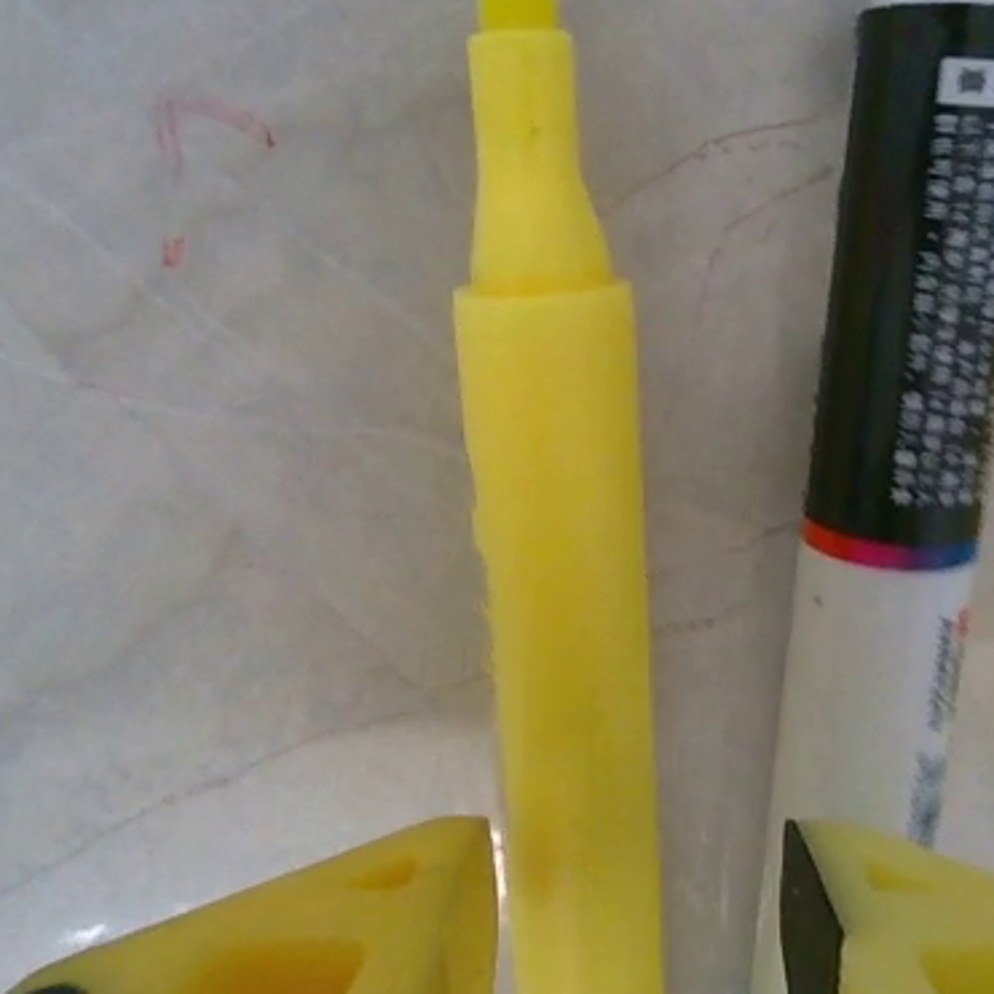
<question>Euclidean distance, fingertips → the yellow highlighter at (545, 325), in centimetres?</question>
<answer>4.9cm.</answer>
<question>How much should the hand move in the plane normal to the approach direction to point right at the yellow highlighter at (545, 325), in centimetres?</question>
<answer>0.8cm left, 4.7cm up.</answer>
